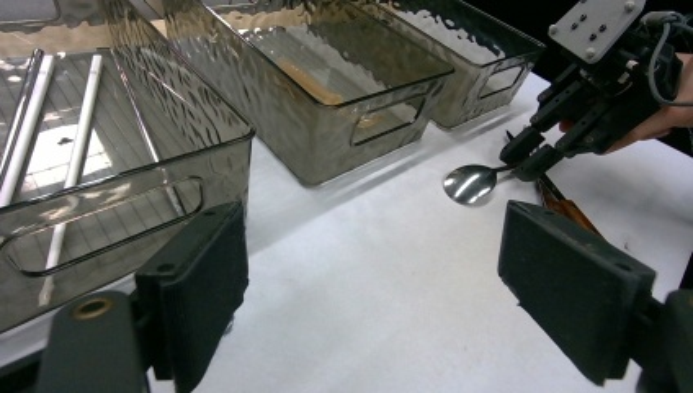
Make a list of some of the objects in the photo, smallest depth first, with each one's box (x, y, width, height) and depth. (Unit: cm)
white chopstick: [39, 54, 64, 252]; 25.2 cm
clear gray plastic bin: [0, 0, 255, 349]; 27.5 cm
white chopstick: [0, 56, 54, 150]; 28.7 cm
clear gray plastic bin: [163, 0, 290, 185]; 38.3 cm
clear gray plastic bin: [355, 0, 189, 129]; 46.1 cm

